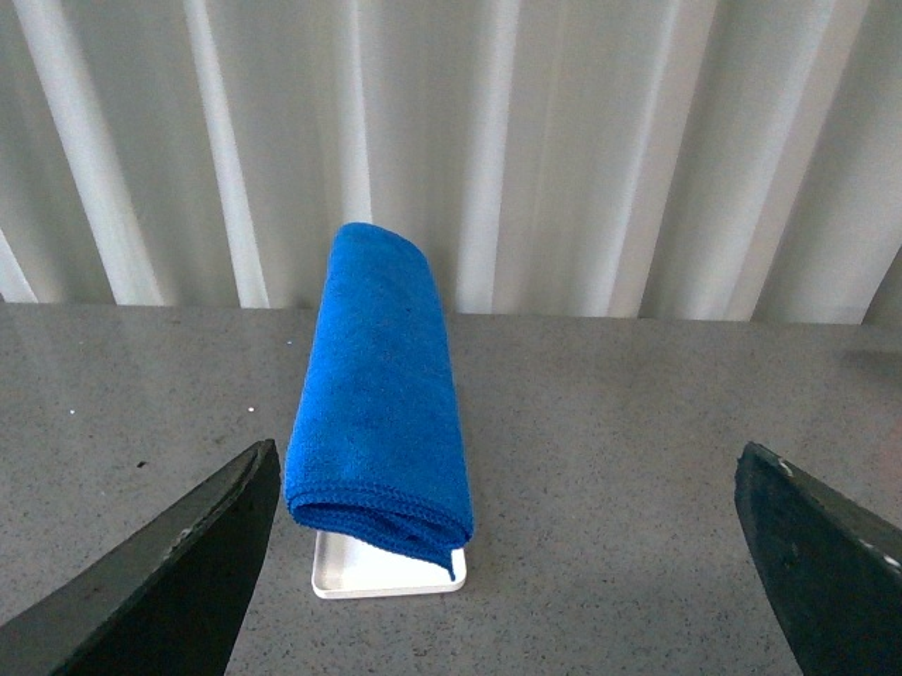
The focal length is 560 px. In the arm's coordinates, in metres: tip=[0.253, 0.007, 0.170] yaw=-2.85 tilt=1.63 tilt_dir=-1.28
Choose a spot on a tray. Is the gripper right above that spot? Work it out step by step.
Tray: pixel (365, 569)
Spot straight below the gripper: below the image
Error right in the image ≈ -0.061 m
Error up in the image ≈ 0.202 m
Image right, in the arm's axes = (cos(yaw), sin(yaw)) = (cos(-2.85), sin(-2.85)) = (-0.958, -0.287)
Image up, in the arm's axes = (-sin(yaw), cos(yaw)) = (0.287, -0.958)
Move = error right × image right + error up × image up = -0.061 × (-0.958, -0.287) + 0.202 × (0.287, -0.958) = (0.116, -0.176) m
Target = tip + move = (0.253, 0.007) + (0.116, -0.176) = (0.369, -0.169) m
Distance to move = √(0.116² + (-0.176)²) = 0.211 m
Lined up (within 0.02 m)? 0.211 ≥ 0.02, so no
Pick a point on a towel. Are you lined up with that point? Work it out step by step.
Towel: pixel (378, 395)
Spot straight below the gripper: below the image
Error right in the image ≈ -0.048 m
Error up in the image ≈ 0.205 m
Image right, in the arm's axes = (cos(yaw), sin(yaw)) = (cos(-2.85), sin(-2.85)) = (-0.958, -0.287)
Image up, in the arm's axes = (-sin(yaw), cos(yaw)) = (0.287, -0.958)
Move = error right × image right + error up × image up = -0.048 × (-0.958, -0.287) + 0.205 × (0.287, -0.958) = (0.105, -0.183) m
Target = tip + move = (0.253, 0.007) + (0.105, -0.183) = (0.358, -0.176) m
Distance to move = √(0.105² + (-0.183)²) = 0.211 m
Lined up (within 0.02 m)? 0.211 ≥ 0.02, so no
